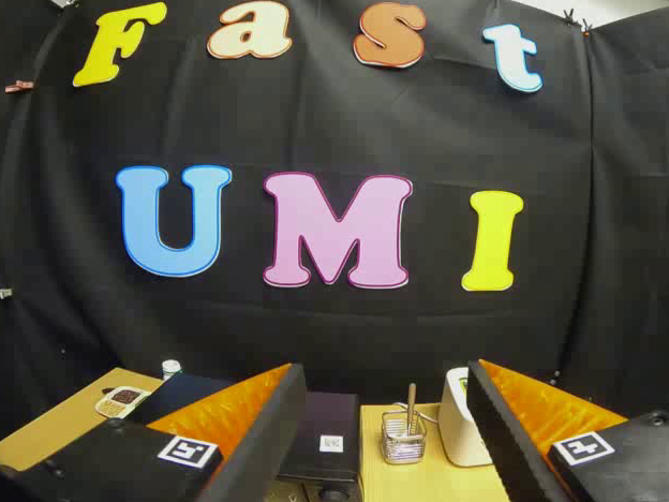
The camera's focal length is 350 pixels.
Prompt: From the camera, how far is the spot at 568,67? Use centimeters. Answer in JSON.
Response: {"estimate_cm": 76.9}

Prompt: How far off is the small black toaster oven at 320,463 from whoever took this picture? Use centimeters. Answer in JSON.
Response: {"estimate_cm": 34.6}

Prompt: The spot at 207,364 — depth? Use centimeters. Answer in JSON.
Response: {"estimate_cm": 84.8}

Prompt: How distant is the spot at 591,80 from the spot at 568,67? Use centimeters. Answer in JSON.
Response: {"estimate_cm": 9.8}

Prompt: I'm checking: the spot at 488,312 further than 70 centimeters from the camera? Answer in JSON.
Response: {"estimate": true}

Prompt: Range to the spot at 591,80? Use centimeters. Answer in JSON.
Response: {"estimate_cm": 76.9}

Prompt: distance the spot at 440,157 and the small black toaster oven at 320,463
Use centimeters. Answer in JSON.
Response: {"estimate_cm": 76.7}

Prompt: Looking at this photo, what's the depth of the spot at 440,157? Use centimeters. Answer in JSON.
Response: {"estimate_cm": 79.7}

